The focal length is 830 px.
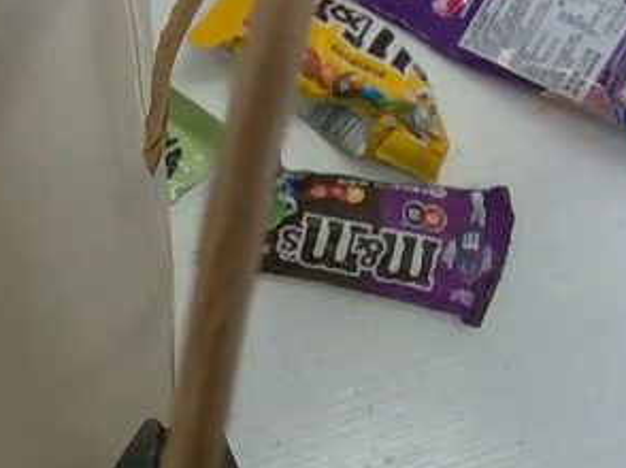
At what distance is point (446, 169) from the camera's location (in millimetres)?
390

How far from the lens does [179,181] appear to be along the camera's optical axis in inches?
13.90

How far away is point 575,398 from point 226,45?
0.729 feet

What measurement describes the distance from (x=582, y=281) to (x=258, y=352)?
15.3 cm

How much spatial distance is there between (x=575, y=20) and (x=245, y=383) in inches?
8.37

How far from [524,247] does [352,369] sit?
0.10m

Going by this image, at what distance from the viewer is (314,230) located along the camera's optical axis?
1.171ft

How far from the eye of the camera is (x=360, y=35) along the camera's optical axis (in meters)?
0.36

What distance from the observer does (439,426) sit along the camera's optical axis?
14.67 inches

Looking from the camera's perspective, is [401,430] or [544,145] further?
[544,145]

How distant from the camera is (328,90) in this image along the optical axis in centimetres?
36.2

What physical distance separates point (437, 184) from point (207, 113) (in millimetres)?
108

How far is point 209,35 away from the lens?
36.5 cm

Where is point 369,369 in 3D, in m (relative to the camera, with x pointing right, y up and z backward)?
(0.025, -0.060, -0.370)

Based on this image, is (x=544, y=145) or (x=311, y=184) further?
(x=544, y=145)

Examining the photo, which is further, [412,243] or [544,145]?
[544,145]

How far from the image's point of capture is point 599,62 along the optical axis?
1.257ft

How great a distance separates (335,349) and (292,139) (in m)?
0.09

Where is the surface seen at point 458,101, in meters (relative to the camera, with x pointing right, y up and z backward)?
(0.065, 0.059, -0.396)

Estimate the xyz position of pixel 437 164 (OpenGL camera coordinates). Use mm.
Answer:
(53, 29, -372)

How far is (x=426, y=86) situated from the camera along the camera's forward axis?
14.47 inches
